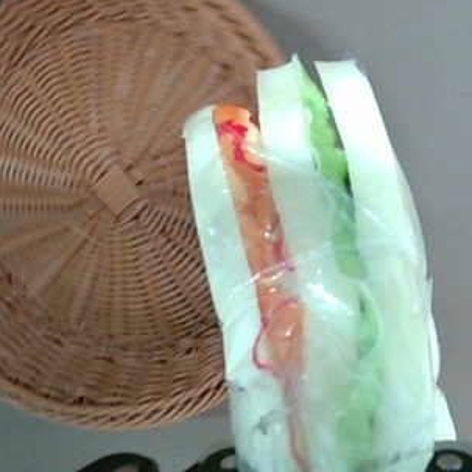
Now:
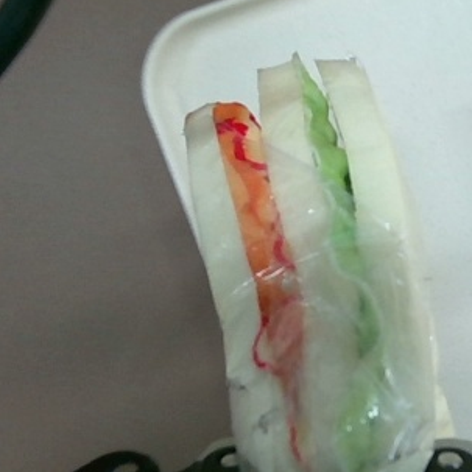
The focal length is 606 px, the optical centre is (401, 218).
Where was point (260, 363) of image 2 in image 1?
moved
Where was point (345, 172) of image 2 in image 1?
moved
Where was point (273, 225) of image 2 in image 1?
moved
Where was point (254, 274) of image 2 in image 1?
moved
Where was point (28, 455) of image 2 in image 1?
hidden
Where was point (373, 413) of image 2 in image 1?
moved
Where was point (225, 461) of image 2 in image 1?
on the gripper
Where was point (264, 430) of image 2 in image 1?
moved
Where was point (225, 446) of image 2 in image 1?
on the gripper
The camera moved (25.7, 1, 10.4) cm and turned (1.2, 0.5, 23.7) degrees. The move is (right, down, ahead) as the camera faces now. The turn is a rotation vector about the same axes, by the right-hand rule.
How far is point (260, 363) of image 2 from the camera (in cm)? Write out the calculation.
Match in image 1: it moved, so can't triangulate
Estimated depth ≈ 12.4 cm
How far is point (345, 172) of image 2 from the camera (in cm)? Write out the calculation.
Match in image 1: it moved, so can't triangulate
Estimated depth ≈ 14.4 cm
